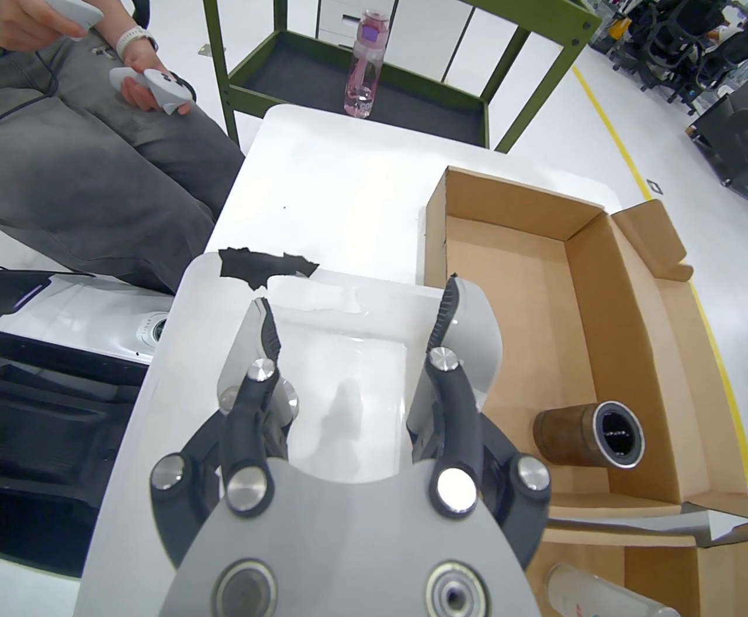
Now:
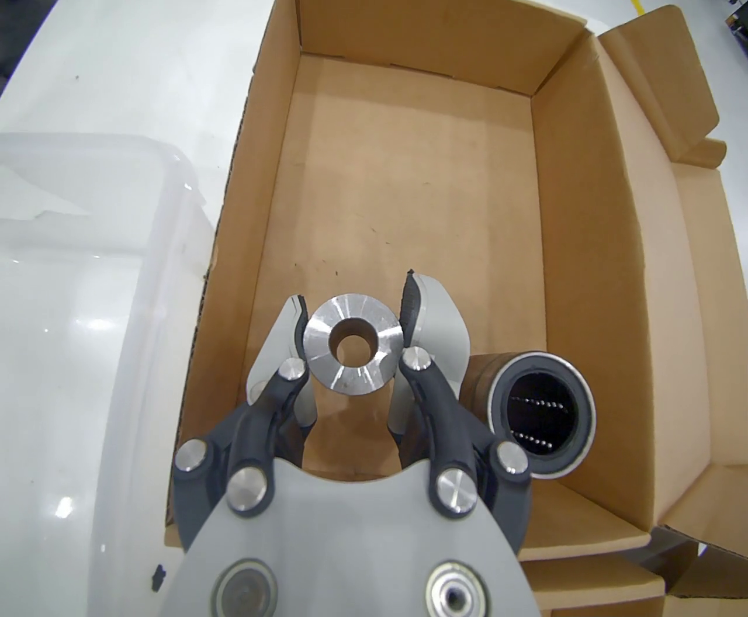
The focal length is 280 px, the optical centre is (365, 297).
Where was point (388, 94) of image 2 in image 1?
[483, 239]
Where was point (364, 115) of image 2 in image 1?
[471, 252]
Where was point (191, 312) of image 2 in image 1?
hidden
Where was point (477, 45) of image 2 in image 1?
[537, 216]
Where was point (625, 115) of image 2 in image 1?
[629, 264]
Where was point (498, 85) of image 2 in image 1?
[545, 234]
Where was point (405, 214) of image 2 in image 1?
[503, 316]
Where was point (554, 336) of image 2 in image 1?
[601, 396]
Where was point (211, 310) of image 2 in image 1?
hidden
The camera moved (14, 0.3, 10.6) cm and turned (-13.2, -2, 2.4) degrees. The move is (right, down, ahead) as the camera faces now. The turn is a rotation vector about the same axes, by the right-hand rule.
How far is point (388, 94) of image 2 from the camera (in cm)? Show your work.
Match in image 1: (483, 239)
Lens distortion: small
With the camera's turn undone = (483, 239) rotated by (13.2, 2, -2.4) degrees = (501, 160)
Parallax in x = 501 - 388 = 113 px
Pixels from centre = 501 - 365 = 136 px
Depth = (focal length · move right - pixels from centre · move ahead) / parallax = (280 · 14 - 136 · 10.6) / 113 = (3920 - 1441.6) / 113 = 2478.4 / 113 = 21.9 cm
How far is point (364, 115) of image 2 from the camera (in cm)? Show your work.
Match in image 1: (471, 252)
Lens distortion: small
With the camera's turn undone = (471, 252) rotated by (13.2, 2, -2.4) degrees = (487, 176)
Parallax in x = 487 - 364 = 123 px
Pixels from centre = 487 - 365 = 122 px
Depth = (focal length · move right - pixels from centre · move ahead) / parallax = (280 · 14 - 122 · 10.6) / 123 = (3920 - 1293.2) / 123 = 2626.8 / 123 = 21.4 cm
